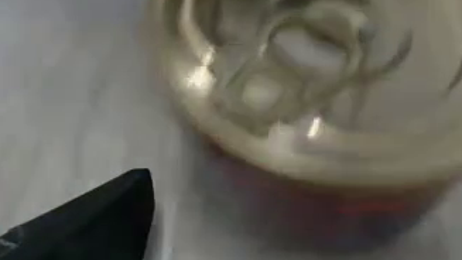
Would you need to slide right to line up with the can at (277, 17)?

No.

